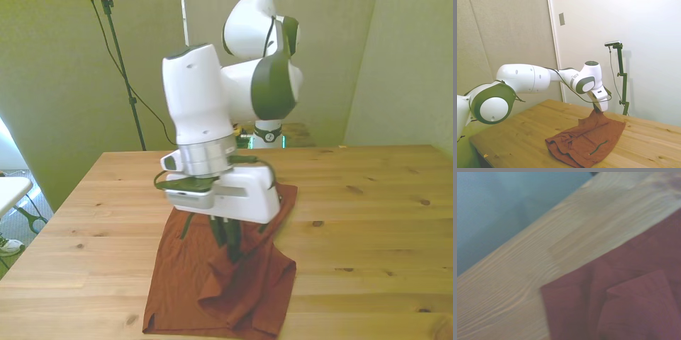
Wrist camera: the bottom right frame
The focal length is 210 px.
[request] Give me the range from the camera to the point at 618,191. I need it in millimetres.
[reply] Depth: 256 millimetres.
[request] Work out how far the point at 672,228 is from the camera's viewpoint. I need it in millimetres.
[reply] About 231 millimetres from the camera.
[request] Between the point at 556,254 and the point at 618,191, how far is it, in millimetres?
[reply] Around 106 millimetres.
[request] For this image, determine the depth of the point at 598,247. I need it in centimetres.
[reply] That's 25.3 centimetres.
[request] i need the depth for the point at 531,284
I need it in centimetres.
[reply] 27.0 centimetres, roughly.
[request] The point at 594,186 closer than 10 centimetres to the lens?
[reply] No
